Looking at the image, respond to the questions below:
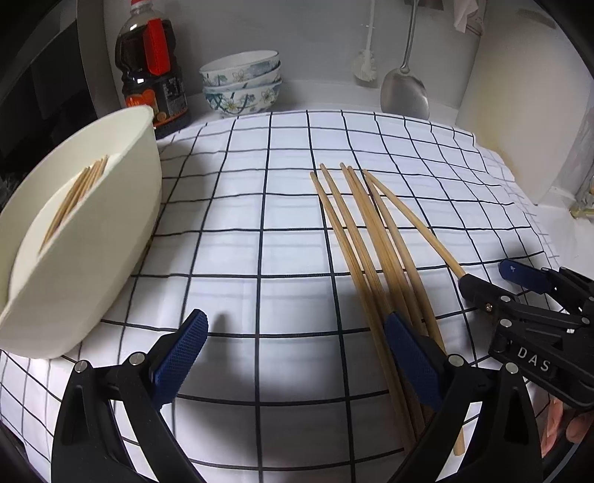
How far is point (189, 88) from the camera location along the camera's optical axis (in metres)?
0.300

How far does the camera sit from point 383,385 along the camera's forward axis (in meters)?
0.102

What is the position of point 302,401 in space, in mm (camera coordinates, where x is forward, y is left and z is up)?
(98, -3, -79)

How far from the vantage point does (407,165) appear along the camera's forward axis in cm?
22.8

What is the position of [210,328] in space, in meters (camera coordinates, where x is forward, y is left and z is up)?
(0.120, 0.050, -0.046)

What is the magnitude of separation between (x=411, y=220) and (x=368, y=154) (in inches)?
4.10

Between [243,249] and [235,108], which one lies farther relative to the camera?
[235,108]

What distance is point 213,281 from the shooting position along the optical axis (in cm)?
13.8

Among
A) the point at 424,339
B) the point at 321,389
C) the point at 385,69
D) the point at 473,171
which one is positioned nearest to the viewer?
the point at 424,339

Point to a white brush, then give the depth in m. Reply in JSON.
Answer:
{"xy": [366, 63], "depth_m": 0.283}

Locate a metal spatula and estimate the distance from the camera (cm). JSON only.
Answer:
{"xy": [405, 93], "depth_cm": 26.1}

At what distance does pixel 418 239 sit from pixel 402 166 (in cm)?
10.8

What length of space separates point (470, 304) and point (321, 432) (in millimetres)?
133

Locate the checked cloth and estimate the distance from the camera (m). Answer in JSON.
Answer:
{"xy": [241, 223], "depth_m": 0.169}

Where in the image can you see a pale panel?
(520, 112)

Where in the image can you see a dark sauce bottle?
(150, 71)

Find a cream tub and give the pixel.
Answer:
(93,238)

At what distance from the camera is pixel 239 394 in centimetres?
9.9

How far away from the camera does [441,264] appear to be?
0.149 meters

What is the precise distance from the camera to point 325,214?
17.6 centimetres

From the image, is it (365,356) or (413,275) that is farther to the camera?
(413,275)

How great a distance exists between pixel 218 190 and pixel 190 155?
8.3 centimetres

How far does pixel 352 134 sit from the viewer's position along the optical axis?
0.249 meters
